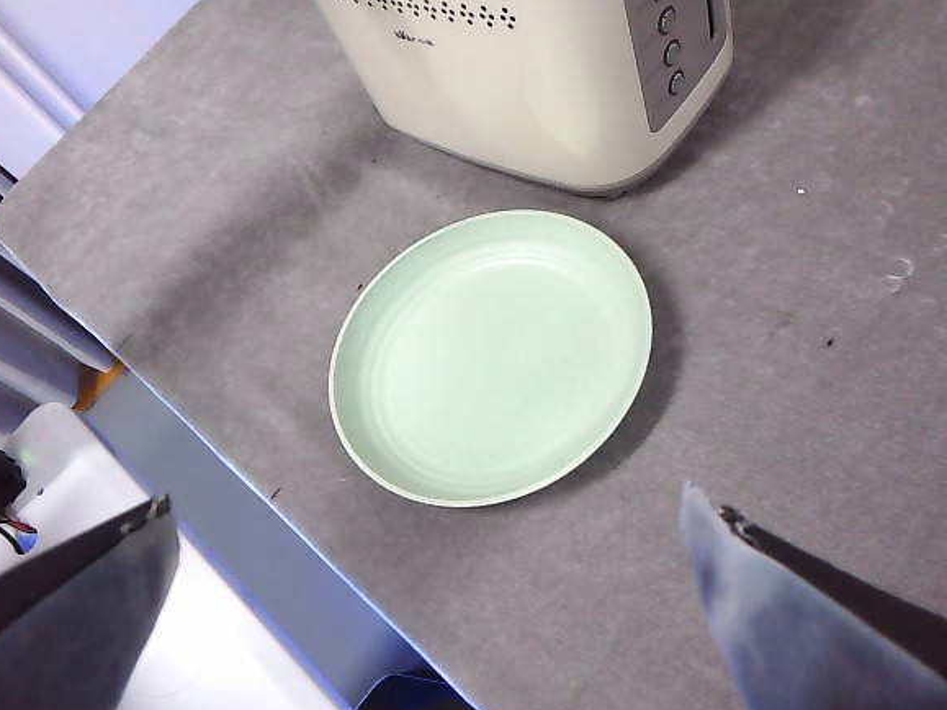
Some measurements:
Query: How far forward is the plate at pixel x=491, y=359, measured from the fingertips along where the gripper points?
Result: Around 0.308 m.
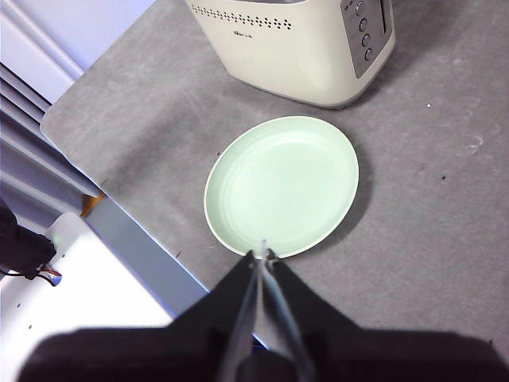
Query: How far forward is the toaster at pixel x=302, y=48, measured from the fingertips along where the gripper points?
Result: Around 0.312 m.
